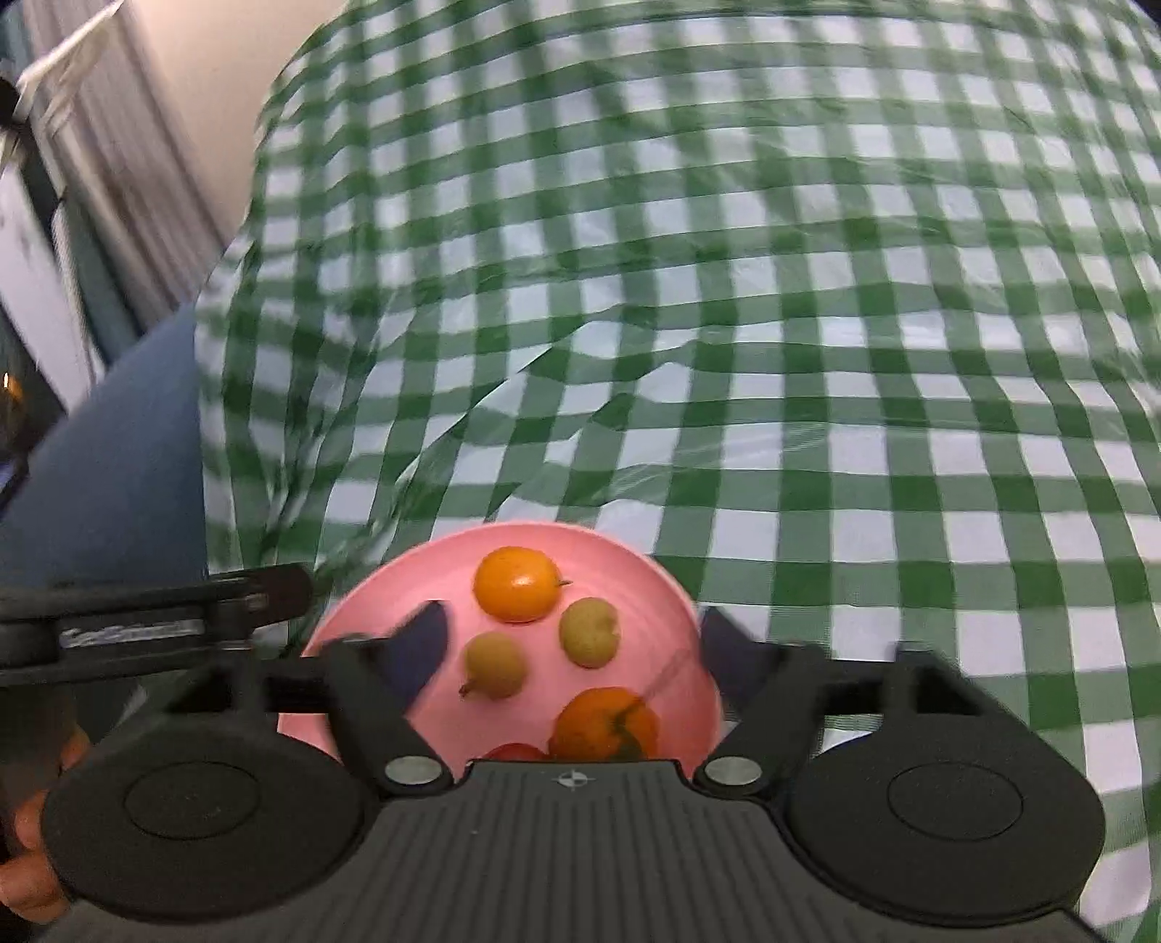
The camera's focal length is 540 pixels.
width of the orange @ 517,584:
4.0 cm
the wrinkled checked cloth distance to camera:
36.5 cm
